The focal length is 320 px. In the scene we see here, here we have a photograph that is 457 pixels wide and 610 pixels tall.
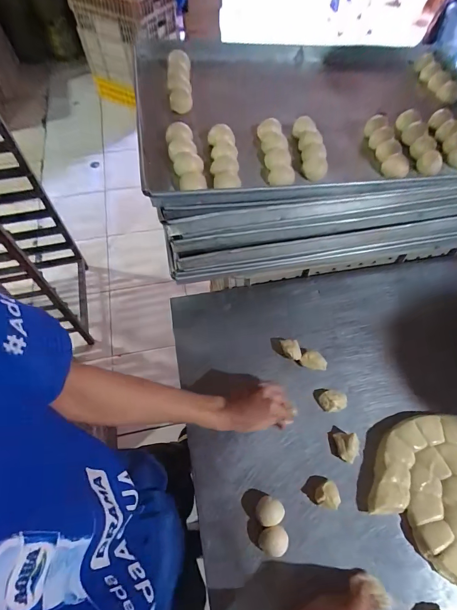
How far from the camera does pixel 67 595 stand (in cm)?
20.5

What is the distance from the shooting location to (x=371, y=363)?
60.9 cm

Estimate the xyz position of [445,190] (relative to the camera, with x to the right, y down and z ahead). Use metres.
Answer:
(0.396, -0.197, 0.617)

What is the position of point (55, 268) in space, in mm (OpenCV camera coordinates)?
(-928, -165, 1840)

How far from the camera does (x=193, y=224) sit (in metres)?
0.56

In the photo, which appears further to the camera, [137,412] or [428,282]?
[428,282]

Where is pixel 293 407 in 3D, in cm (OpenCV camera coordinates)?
(11.7, 18.8, 54.7)

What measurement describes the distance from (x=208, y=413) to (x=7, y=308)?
280 millimetres

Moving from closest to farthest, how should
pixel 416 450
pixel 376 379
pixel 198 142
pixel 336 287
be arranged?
pixel 416 450, pixel 376 379, pixel 198 142, pixel 336 287

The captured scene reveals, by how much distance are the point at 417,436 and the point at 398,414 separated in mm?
54

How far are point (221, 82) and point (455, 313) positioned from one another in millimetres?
673

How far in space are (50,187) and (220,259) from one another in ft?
7.84

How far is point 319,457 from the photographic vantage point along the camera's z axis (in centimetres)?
51.6

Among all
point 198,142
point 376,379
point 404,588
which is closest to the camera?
point 404,588

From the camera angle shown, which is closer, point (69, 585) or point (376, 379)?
point (69, 585)

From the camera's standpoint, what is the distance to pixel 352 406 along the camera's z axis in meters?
0.56

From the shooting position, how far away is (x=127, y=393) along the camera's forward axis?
0.42 metres

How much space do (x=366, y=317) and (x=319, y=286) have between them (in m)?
0.12

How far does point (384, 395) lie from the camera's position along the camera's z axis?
0.57 m

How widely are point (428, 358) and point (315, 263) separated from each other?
0.972 feet

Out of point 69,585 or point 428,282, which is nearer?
point 69,585

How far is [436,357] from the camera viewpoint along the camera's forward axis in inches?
24.40

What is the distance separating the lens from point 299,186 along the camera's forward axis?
56.9 cm
